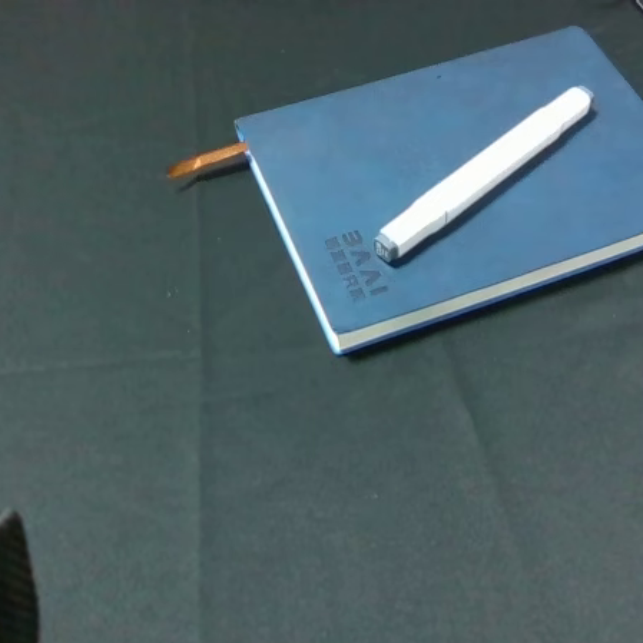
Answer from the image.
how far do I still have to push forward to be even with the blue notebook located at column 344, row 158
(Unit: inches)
13.6 in.
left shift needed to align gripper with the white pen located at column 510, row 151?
No.
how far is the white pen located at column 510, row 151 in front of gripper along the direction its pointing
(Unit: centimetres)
33.3 cm.
